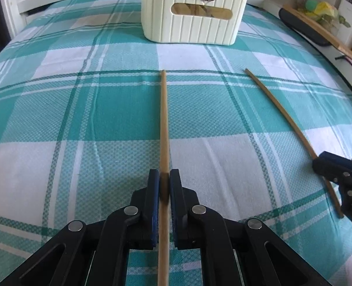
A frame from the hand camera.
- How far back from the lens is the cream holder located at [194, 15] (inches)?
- Roughly 8.3 inches.
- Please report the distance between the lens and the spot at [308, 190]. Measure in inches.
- Roughly 5.4 inches.
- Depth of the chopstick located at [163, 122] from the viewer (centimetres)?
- Roughly 15.4 centimetres.
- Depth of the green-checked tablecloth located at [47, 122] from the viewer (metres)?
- Roughly 0.142 metres.
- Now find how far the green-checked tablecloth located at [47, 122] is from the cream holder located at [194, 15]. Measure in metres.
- Roughly 0.237 metres.
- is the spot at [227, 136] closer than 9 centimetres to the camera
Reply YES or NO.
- NO.
